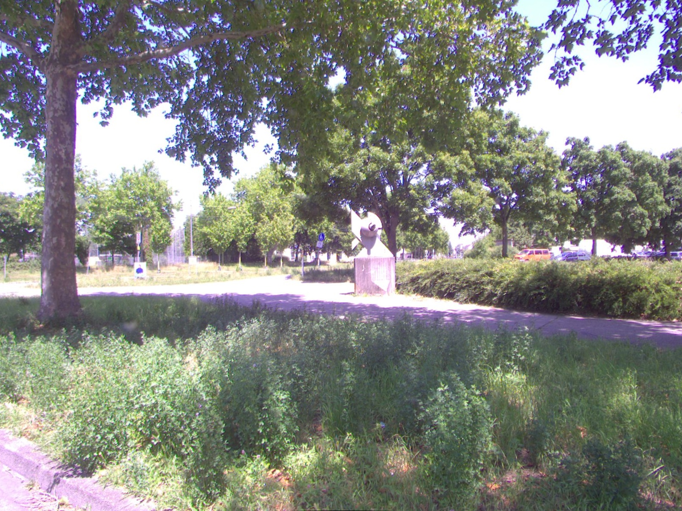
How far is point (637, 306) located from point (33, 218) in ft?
183

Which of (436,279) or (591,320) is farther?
(436,279)

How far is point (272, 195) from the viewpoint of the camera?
63.2 m

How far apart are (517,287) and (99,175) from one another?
5274cm

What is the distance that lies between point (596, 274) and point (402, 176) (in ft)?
40.4

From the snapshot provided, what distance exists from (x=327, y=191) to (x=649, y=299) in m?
16.9

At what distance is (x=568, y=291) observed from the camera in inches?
399

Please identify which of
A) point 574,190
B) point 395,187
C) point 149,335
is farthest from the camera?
point 574,190

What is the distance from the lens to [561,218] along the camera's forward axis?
3190cm

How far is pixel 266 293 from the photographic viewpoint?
728 inches

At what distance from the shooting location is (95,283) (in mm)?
23489

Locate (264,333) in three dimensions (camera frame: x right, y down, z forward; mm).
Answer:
(-1287, 1253, 6966)

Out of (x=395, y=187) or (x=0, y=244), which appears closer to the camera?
(x=395, y=187)

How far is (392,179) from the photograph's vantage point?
2570cm

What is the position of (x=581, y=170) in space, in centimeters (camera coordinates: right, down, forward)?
(1770, -601, 3099)

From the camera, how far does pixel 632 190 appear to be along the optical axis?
98.7ft

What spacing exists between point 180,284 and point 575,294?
21.2 metres

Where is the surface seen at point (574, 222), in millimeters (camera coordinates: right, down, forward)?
(17757, -2452, 31887)

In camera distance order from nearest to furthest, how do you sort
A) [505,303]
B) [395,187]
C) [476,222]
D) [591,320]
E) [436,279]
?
[591,320]
[505,303]
[436,279]
[476,222]
[395,187]

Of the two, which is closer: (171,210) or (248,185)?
(171,210)

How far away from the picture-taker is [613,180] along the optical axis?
98.5ft

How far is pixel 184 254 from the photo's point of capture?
73585 mm

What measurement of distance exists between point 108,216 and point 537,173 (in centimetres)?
4594
